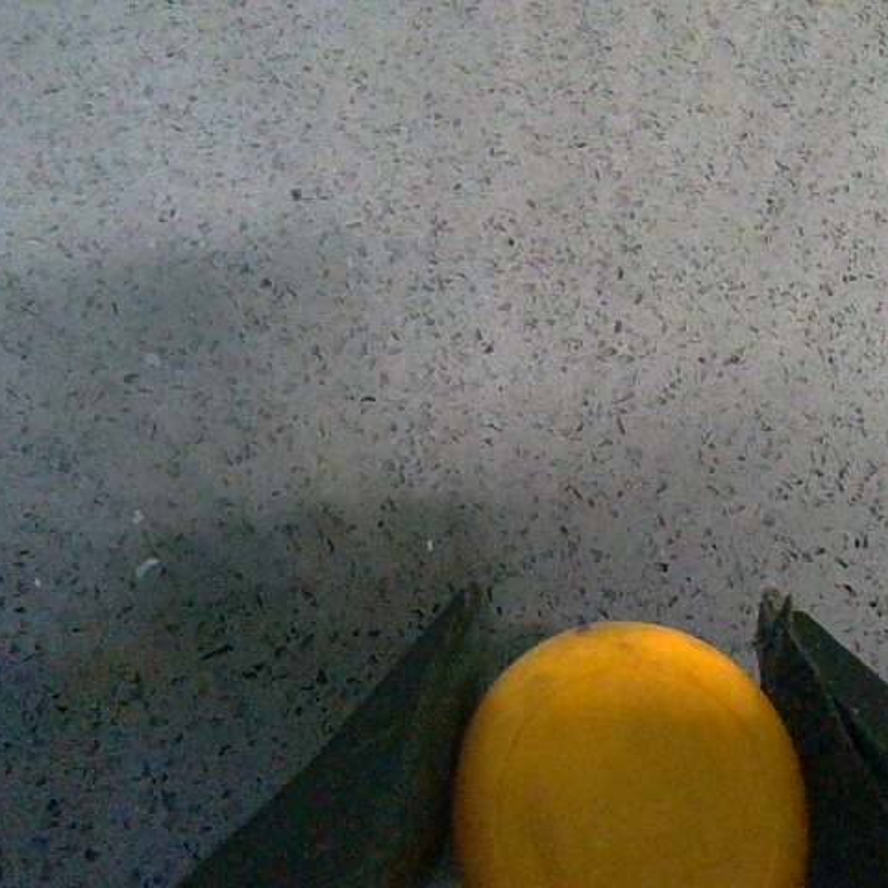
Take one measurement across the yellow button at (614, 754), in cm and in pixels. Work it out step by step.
Actual span: about 3.5 cm
Edge pixels: (459, 754), (794, 754)
Span in pixels = 794 - 459 = 335 px
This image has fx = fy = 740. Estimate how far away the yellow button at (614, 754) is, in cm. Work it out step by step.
Depth = focal length * actual span / span in pixels = 740 * 3.5 / 335 = 7.7 cm
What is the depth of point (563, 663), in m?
0.080
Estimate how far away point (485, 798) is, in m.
0.073
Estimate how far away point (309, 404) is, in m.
0.162
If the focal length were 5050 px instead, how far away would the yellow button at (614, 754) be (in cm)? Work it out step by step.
Depth = focal length * actual span / span in pixels = 5050 * 3.5 / 335 = 52.8 cm
